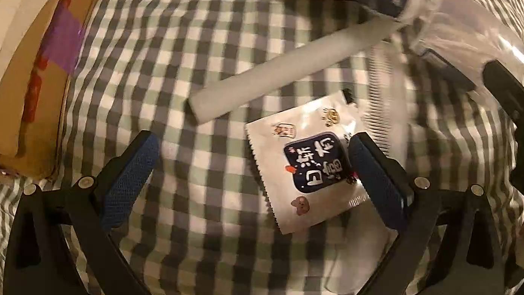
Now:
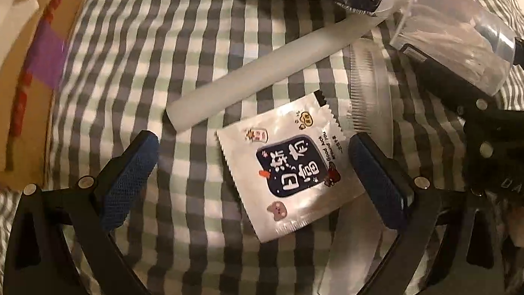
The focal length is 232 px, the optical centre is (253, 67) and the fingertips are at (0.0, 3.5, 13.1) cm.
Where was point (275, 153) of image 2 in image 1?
[302, 149]
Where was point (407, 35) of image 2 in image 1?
[427, 41]
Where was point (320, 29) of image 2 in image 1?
[344, 29]
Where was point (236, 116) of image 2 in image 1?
[258, 110]
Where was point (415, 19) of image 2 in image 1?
[435, 26]
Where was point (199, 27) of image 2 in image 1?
[223, 19]
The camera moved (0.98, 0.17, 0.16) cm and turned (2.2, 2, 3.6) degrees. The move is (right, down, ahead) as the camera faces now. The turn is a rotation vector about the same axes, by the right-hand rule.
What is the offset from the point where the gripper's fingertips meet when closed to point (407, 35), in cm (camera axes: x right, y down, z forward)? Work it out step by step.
Same point in image 1: (427, 41)
Lens distortion: too large to triangulate
Estimated depth ~ 12.0 cm
Right of the camera ~ 9.6 cm
Down from the camera ~ -2.0 cm
From the fingertips = (right, down, depth) - fingertips = (9.6, -2.0, 12.0) - (0.0, 3.5, 13.1) = (9.6, -5.5, -1.1) cm
Between the fingers? no
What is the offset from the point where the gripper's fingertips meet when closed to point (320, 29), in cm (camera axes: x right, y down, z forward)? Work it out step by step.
Same point in image 1: (344, 29)
Lens distortion: too large to triangulate
Estimated depth ~ 14.1 cm
Right of the camera ~ 4.3 cm
Down from the camera ~ -2.4 cm
From the fingertips = (right, down, depth) - fingertips = (4.3, -2.4, 14.1) - (0.0, 3.5, 13.1) = (4.3, -5.9, 1.0) cm
Between the fingers? no
